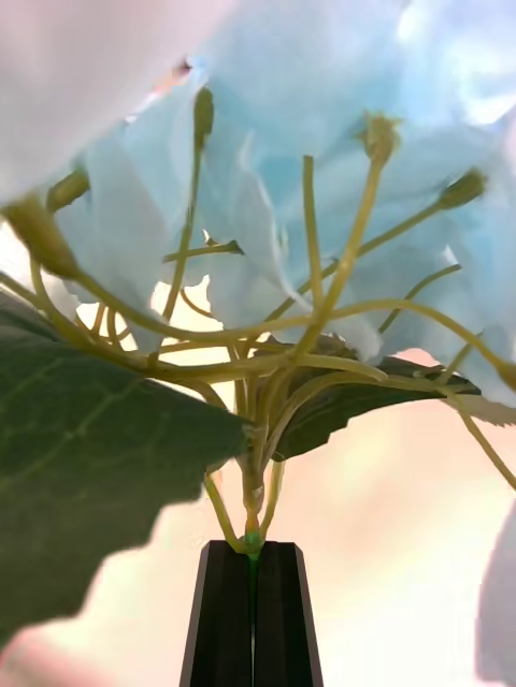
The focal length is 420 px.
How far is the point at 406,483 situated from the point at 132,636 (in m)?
0.202

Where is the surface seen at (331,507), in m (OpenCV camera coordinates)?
(0.047, 0.102, 0.261)

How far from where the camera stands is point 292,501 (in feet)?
0.863

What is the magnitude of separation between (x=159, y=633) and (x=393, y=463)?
186mm

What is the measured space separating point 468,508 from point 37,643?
0.952 feet

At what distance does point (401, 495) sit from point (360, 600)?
0.072 m

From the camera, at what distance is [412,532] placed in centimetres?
25.9

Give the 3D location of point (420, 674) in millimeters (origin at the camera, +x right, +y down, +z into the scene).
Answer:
(103, 207, 260)

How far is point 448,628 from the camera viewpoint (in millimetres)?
258

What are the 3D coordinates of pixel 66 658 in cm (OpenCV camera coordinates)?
(-12.3, 20.5, 27.1)

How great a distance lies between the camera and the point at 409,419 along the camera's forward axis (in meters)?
0.258

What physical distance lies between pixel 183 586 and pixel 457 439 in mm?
196

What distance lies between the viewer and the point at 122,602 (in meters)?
0.270

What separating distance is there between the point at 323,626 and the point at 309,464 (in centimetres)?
10.4

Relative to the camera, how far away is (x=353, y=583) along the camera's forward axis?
261mm

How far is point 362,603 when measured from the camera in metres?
0.261

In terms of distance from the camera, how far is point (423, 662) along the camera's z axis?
0.851 feet

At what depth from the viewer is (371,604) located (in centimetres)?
26.1
